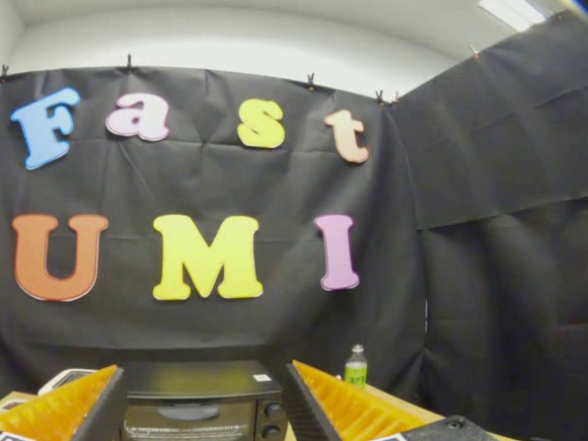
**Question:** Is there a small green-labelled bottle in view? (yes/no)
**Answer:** Yes.

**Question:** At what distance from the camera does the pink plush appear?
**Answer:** Not visible.

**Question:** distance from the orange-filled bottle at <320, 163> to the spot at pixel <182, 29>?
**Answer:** No orange-filled bottle in view.

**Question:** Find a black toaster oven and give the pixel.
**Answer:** <201, 408>

